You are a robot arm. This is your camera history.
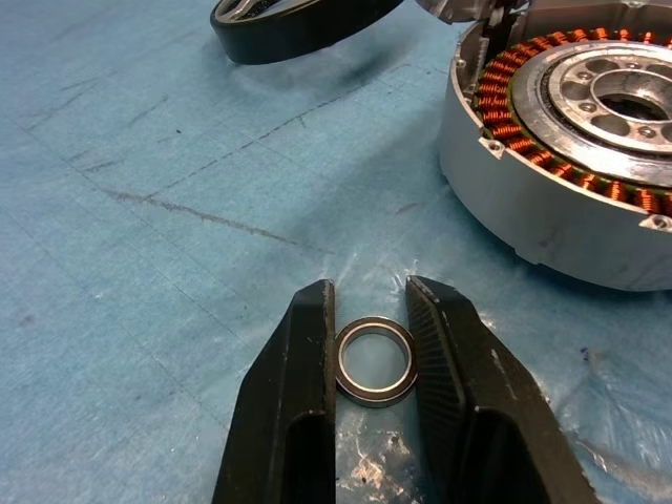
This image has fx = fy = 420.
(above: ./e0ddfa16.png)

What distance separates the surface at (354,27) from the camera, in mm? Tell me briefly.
The depth of the surface at (354,27) is 140 mm.
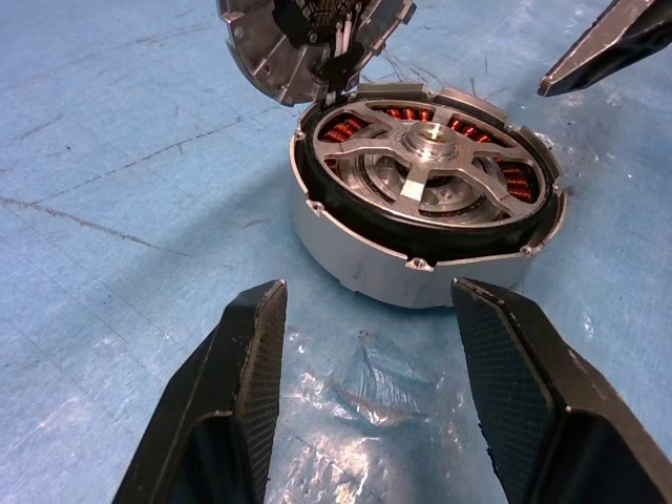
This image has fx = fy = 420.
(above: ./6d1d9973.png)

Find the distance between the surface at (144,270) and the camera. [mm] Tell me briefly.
From where the picture was taken, the surface at (144,270) is about 140 mm away.
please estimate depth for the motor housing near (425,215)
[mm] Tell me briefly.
The camera is separated from the motor housing near (425,215) by 126 mm.
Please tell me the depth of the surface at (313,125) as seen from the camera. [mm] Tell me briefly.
From where the picture was taken, the surface at (313,125) is about 148 mm away.
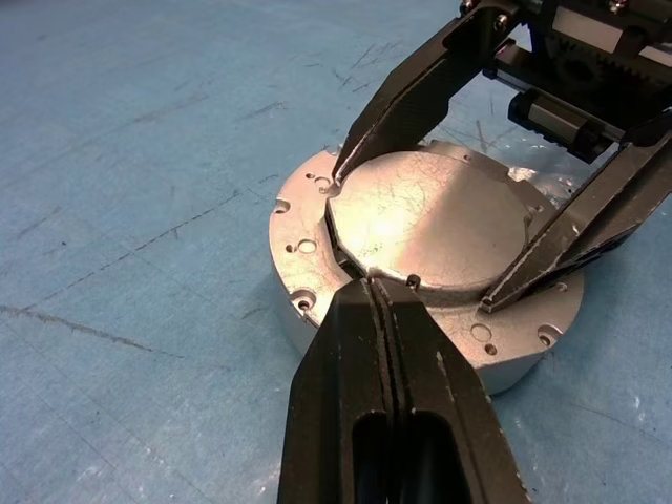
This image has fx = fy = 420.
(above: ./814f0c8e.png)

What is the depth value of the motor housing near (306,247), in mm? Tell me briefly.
Along the camera's viewing axis, the motor housing near (306,247) is 122 mm out.
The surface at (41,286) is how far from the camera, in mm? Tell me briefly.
In camera coordinates, the surface at (41,286) has a depth of 154 mm.
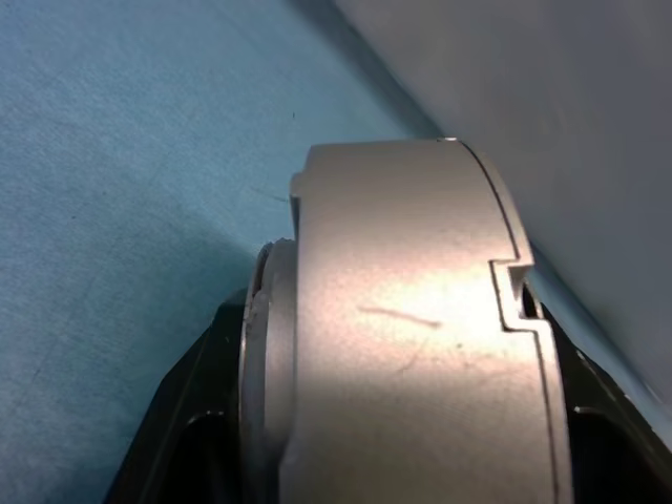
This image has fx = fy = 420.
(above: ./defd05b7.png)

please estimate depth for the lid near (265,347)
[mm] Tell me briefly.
Along the camera's viewing axis, the lid near (265,347) is 64 mm out.
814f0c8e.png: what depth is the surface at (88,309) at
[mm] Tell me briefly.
Seen from the camera, the surface at (88,309) lies at a depth of 148 mm.
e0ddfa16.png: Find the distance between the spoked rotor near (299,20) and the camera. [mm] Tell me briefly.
The depth of the spoked rotor near (299,20) is 136 mm.
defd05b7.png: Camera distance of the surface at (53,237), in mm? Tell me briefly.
The surface at (53,237) is at a depth of 96 mm.
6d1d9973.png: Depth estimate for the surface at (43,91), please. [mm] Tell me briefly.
Looking through the camera, the surface at (43,91) is about 192 mm away.
